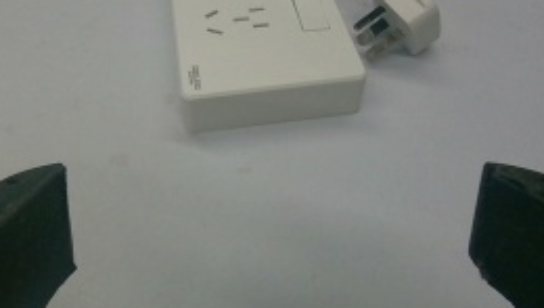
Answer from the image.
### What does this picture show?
A white socket box and a white plug lie on a pale surface, with two dark gripper fingers at the left and right edges.

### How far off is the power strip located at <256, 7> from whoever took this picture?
9.4 inches

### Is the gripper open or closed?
The gripper is open.

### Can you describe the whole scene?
A white box with socket slots sits on a plain, pale surface near the top of the view, partly cut off by the edge. A white plug with metal prongs lies just to its right. Two dark gripper fingers reach in from the lower left and lower right, with empty surface between them.

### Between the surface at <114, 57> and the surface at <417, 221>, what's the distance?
7.0 inches

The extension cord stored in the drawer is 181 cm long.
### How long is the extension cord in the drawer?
The extension cord in the drawer is 181 cm long.

